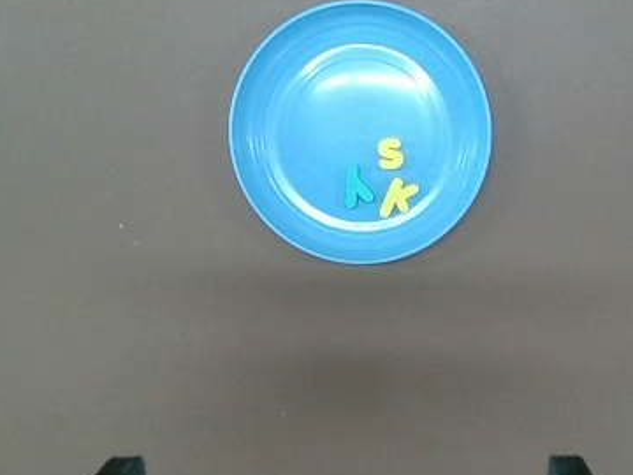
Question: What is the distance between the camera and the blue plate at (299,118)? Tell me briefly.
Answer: The z-distance from the camera to the blue plate at (299,118) is 529 mm.

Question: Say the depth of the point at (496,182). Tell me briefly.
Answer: From where the picture was taken, the point at (496,182) is about 524 mm away.

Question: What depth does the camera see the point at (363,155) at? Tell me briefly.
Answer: The z-distance from the camera to the point at (363,155) is 529 mm.

